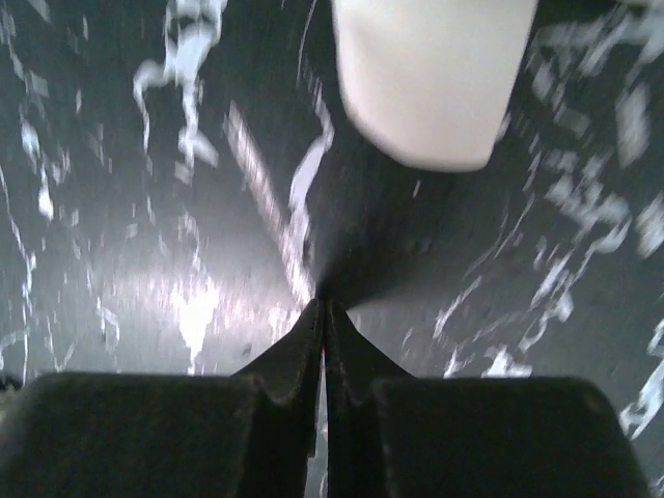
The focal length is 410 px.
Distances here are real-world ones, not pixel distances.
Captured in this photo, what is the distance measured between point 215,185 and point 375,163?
53 mm

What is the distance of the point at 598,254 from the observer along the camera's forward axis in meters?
0.134

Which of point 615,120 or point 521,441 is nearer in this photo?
point 521,441

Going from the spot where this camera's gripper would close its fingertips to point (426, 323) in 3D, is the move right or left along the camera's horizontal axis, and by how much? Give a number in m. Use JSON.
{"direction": "right", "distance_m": 0.038}

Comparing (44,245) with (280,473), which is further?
(44,245)

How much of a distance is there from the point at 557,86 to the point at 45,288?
19.4 centimetres

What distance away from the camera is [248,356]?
6.53 inches

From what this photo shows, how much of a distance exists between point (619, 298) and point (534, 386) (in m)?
0.136

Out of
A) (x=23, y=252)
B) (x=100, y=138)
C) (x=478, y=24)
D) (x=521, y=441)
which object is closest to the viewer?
(x=521, y=441)

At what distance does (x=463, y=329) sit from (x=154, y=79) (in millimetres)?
134

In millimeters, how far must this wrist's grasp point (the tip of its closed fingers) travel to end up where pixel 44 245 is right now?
109

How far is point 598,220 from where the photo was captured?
12.9 cm

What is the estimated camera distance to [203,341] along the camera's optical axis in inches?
6.49

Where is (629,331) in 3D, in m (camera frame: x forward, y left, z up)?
(0.145, -0.107, -0.028)

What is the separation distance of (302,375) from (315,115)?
79 mm

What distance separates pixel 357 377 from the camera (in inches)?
3.03

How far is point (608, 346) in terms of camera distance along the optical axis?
0.487ft

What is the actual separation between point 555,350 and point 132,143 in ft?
0.547

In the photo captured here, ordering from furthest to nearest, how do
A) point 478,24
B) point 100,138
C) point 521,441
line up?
point 100,138, point 478,24, point 521,441

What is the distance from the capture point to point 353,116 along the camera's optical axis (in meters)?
0.122

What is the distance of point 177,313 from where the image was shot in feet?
0.525

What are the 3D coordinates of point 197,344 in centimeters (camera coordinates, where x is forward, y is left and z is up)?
(16.6, 5.5, -3.7)

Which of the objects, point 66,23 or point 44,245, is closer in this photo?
point 66,23

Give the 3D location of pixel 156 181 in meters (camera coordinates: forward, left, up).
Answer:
(0.137, 0.060, 0.024)

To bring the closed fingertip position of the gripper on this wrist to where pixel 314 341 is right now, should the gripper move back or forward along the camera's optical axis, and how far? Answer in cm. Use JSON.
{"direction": "back", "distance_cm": 4.9}

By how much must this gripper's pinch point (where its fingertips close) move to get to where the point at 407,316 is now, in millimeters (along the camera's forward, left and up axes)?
(2, -30, -4)

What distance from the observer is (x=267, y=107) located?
0.123m
